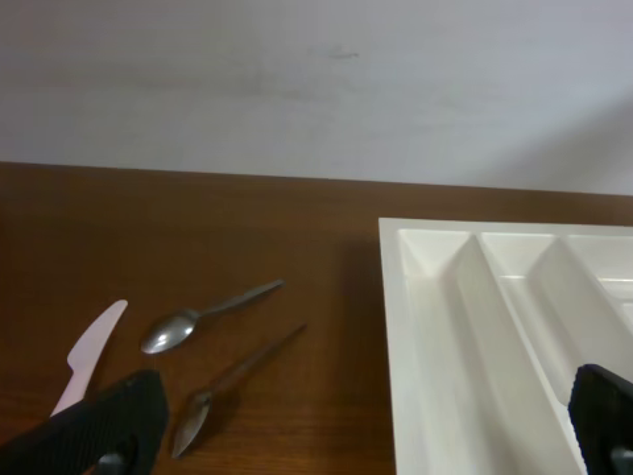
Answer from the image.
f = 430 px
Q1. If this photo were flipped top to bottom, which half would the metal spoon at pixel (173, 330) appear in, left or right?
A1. left

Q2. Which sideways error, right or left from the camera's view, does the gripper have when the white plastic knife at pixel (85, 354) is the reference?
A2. right

